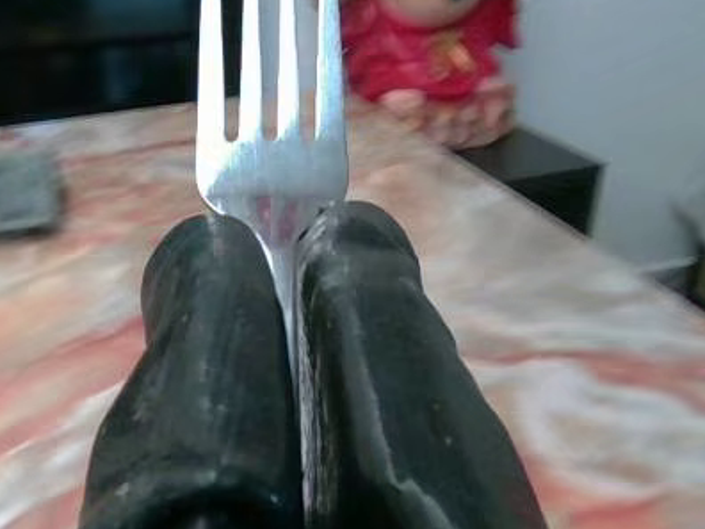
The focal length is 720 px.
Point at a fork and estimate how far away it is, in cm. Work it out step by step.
Pixel: (266, 179)
Endpoints: (196, 141), (344, 141)
Apparent span = 344 - 196 = 148 px
Real span ≈ 2.3 cm
Distance from the camera = focal length * real span / apparent span = 720 * 2.3 / 148 = 11.2 cm
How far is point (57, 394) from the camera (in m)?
0.346
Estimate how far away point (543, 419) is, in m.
0.310
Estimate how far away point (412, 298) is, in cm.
7.8
